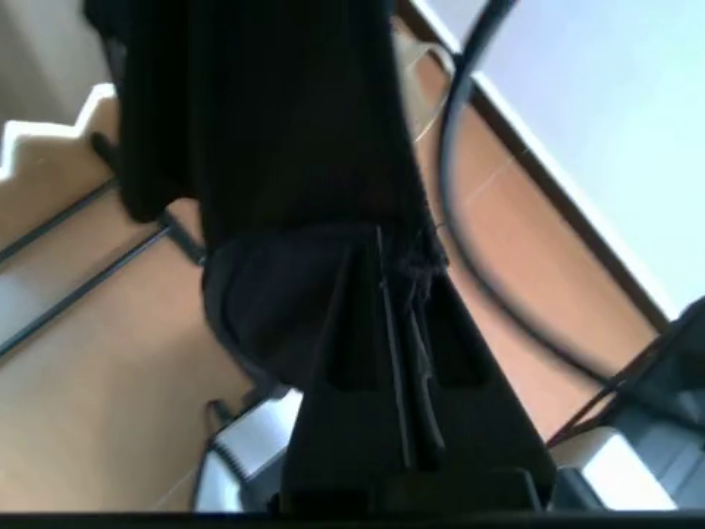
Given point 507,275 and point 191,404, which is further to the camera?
point 507,275

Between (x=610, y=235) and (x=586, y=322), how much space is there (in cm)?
28.8

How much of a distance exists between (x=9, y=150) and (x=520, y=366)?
1.446 meters

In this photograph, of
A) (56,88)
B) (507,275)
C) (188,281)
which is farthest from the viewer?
(507,275)

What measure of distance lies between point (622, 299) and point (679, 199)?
40.8cm

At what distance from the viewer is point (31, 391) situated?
1050 mm

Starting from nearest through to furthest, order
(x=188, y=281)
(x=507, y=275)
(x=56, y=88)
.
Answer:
(x=56, y=88)
(x=188, y=281)
(x=507, y=275)

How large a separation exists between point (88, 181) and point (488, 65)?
1169mm

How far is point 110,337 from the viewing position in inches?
44.05

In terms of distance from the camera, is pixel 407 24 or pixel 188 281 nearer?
pixel 188 281

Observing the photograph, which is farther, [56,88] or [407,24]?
[407,24]

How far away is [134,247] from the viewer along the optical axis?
3.843 feet

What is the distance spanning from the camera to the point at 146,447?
1.090 m

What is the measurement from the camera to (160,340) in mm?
1150

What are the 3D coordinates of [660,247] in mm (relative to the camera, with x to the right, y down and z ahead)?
(928, -51, 1438)

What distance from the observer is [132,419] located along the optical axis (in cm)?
109.5

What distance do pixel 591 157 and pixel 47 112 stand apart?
1423 mm

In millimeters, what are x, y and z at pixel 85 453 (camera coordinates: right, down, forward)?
(-582, 413, 1053)

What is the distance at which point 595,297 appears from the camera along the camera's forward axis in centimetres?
155.1

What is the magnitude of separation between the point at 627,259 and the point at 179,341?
137.3 centimetres

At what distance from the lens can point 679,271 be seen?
1442mm

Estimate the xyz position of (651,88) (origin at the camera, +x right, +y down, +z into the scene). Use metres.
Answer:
(0.730, -0.429, 1.164)

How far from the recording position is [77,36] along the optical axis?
100.5 centimetres
